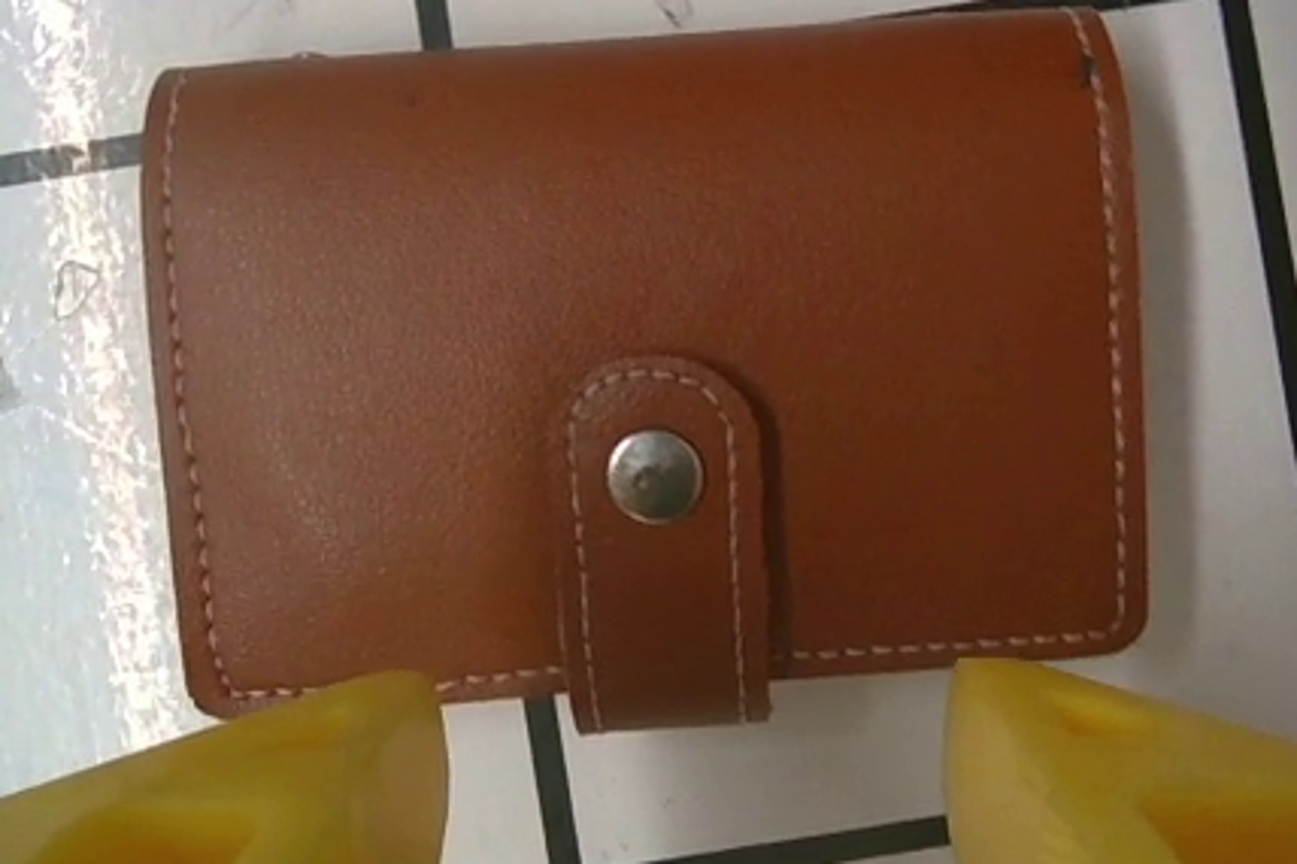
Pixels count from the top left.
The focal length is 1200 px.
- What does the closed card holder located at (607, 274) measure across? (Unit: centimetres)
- The closed card holder located at (607, 274): about 7.4 cm.
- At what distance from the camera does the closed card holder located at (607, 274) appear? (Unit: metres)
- 0.128 m, roughly.
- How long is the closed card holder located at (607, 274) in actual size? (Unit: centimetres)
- It's about 10.7 cm long.
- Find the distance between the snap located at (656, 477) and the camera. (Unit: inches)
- About 4.9 in from the camera.
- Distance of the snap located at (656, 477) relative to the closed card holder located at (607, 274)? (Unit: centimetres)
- approx 2.2 cm
